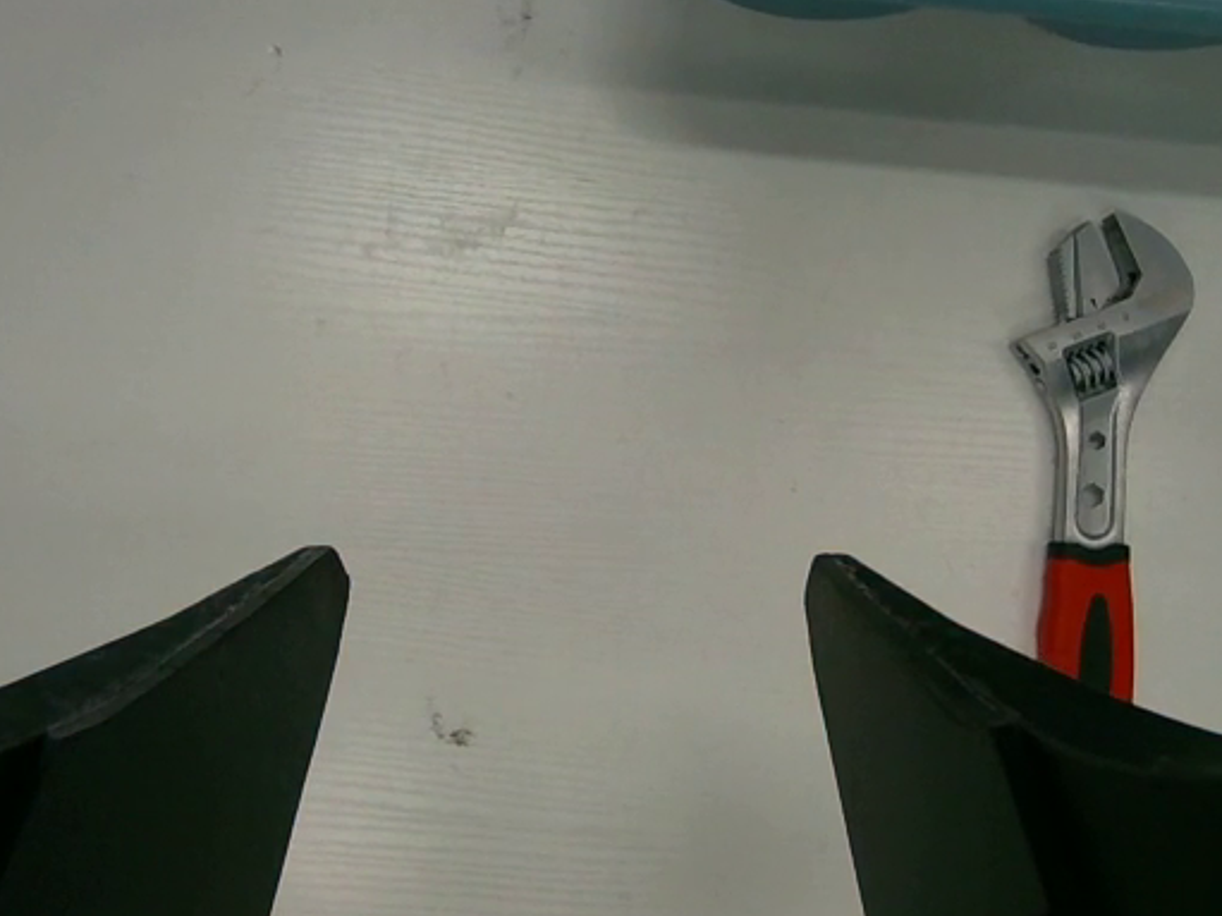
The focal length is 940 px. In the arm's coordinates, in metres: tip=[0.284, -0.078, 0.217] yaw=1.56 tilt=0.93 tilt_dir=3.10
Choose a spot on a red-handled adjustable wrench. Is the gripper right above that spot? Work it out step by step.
Red-handled adjustable wrench: pixel (1125, 292)
Where the gripper would land: (571, 532)
Offset right in the image ≈ 0.203 m
Offset up in the image ≈ 0.090 m
Image right, in the arm's axes = (cos(yaw), sin(yaw)) = (cos(1.56), sin(1.56)) = (0.011, 1.000)
Image up, in the arm's axes = (-sin(yaw), cos(yaw)) = (-1.000, 0.011)
Move = offset right * image right + offset up * image up = 0.203 * (0.011, 1.000) + 0.090 * (-1.000, 0.011) = (-0.088, 0.204) m
Goal = tip + move = (0.284, -0.078) + (-0.088, 0.204) = (0.196, 0.126) m
Distance to move = sqrt((-0.088)^2 + 0.204^2) = 0.222 m
Lined up (within 0.02 m)? 0.222 >= 0.02, so no
